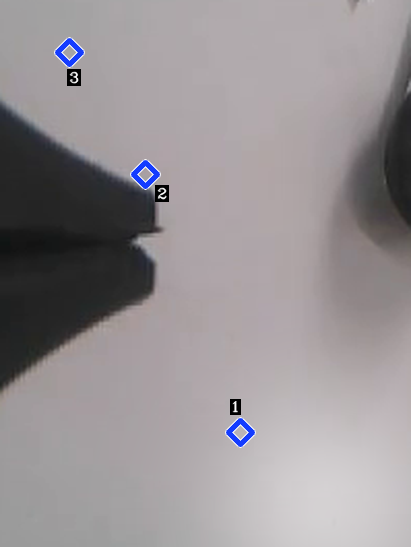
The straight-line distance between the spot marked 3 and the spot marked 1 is 16.0 cm.
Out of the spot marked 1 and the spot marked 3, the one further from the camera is the spot marked 1.
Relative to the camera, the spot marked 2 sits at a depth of 35.1 cm.
